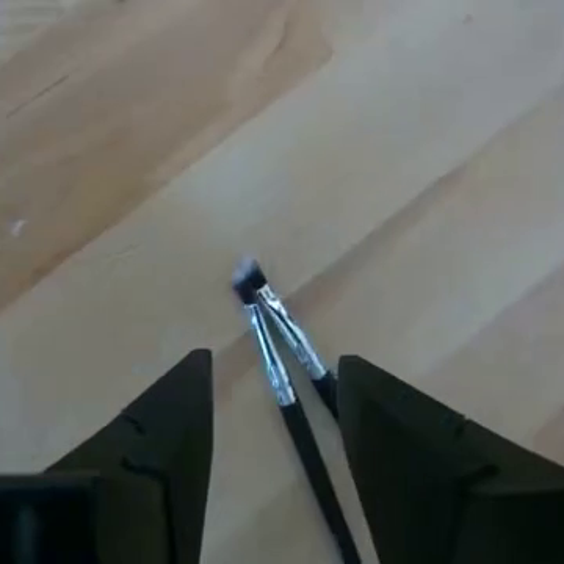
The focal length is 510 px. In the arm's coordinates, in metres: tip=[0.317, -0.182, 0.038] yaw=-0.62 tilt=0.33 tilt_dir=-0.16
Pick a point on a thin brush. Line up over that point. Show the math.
Thin brush: pixel (251, 279)
Spot straight below the gripper: (240, 333)
Offset right in the image ≈ 0.003 m
Offset up in the image ≈ 0.015 m
Image right, in the arm's axes = (cos(yaw), sin(yaw)) = (cos(-0.62), sin(-0.62)) = (0.814, -0.581)
Image up, in the arm's axes = (-sin(yaw), cos(yaw)) = (0.581, 0.814)
Move = offset right × image right + offset up × image up = 0.003 × (0.814, -0.581) + 0.015 × (0.581, 0.814) = (0.011, 0.010) m
New position = tip + move = (0.317, -0.182) + (0.011, 0.010) = (0.328, -0.172) m
Length of the move = √(0.011² + 0.010²) = 0.015 m
Lined up already (within 0.02 m)? 0.015 < 0.02, so yes
